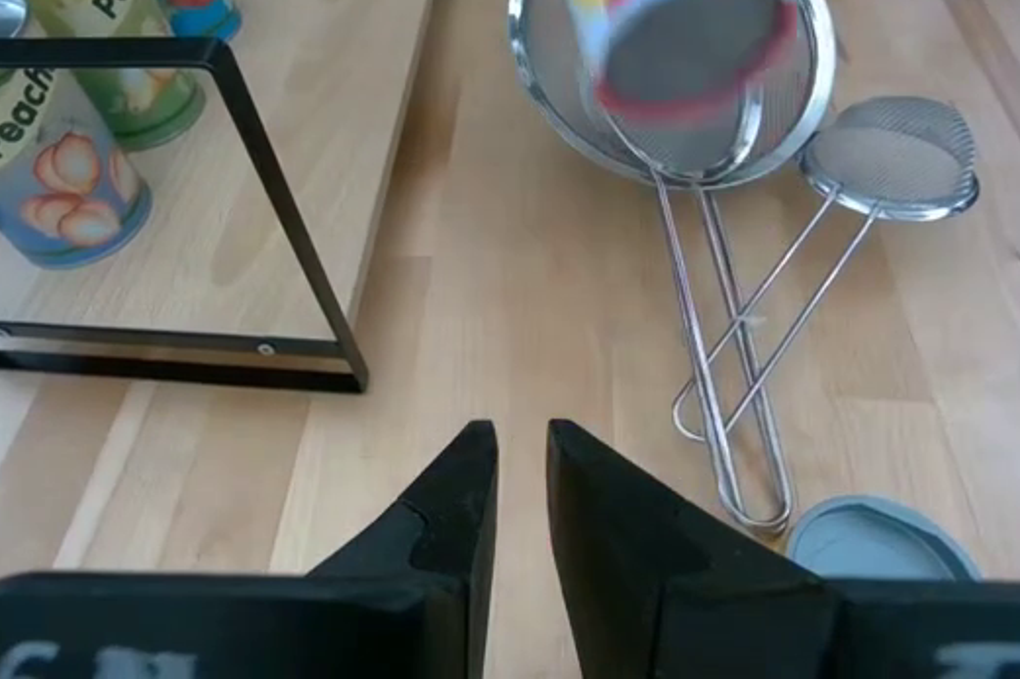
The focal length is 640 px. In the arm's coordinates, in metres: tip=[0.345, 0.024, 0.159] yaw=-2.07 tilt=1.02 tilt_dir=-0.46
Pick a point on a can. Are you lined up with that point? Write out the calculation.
Can: pixel (6, 128)
Where the gripper would land if lowered vertically: (509, 651)
Error right in the picture ≈ -0.188 m
Error up in the picture ≈ 0.159 m
Picture right, in the arm's axes = (cos(yaw), sin(yaw)) = (cos(-2.07), sin(-2.07)) = (-0.479, -0.878)
Picture up, in the arm's axes = (-sin(yaw), cos(yaw)) = (0.878, -0.479)
Move = error right * picture right + error up * picture up = -0.188 * (-0.479, -0.878) + 0.159 * (0.878, -0.479) = (0.230, 0.089) m
New position = tip + move = (0.345, 0.024) + (0.230, 0.089) = (0.575, 0.113) m
Length of the move = sqrt(0.230^2 + 0.089^2) = 0.247 m
Lined up (within 0.02 m)? 0.247 >= 0.02, so no
